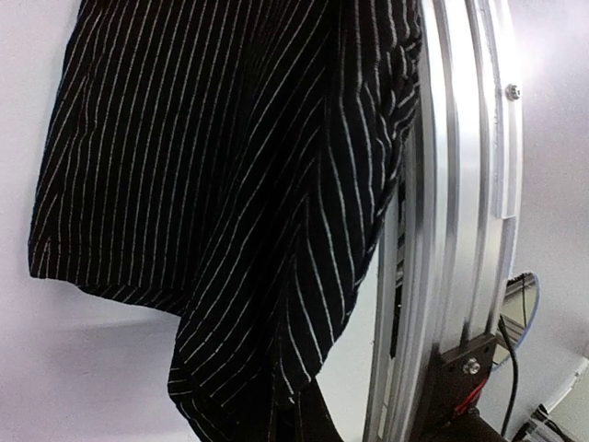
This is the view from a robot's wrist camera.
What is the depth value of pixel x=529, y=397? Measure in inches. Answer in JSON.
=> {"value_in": 12}
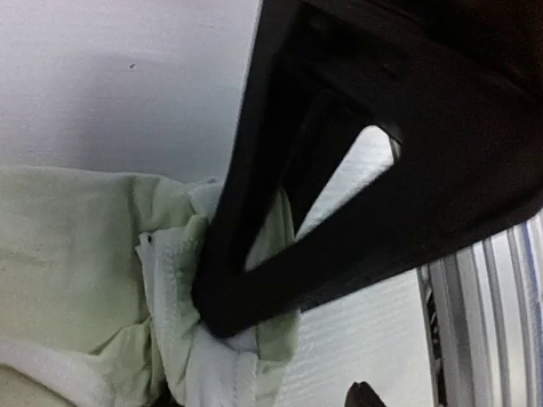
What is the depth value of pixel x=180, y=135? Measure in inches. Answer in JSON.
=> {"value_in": 5}
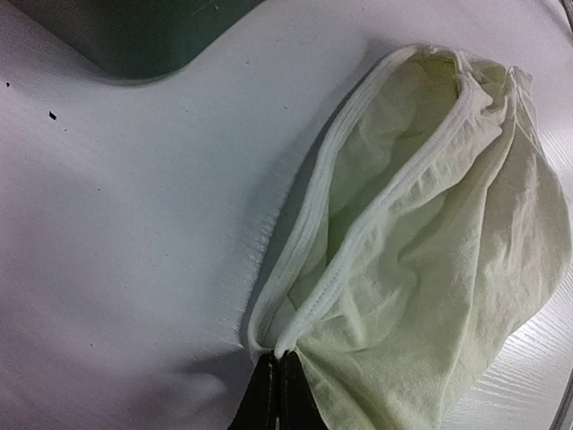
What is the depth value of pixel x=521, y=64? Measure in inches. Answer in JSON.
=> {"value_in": 7}
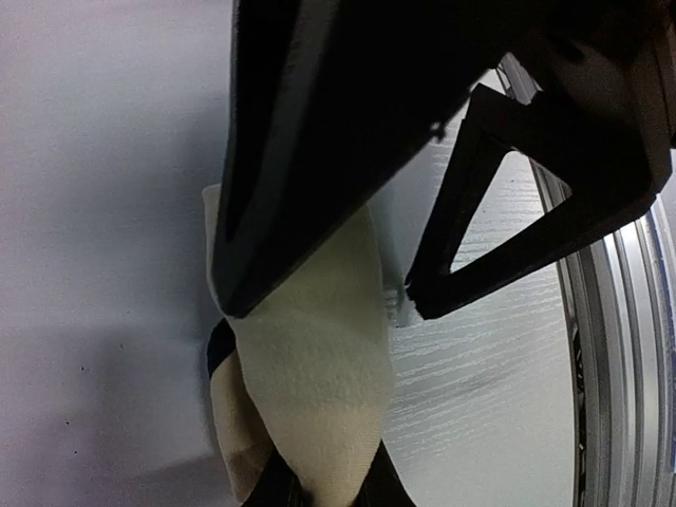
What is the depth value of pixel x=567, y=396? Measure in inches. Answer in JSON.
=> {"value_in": 5}
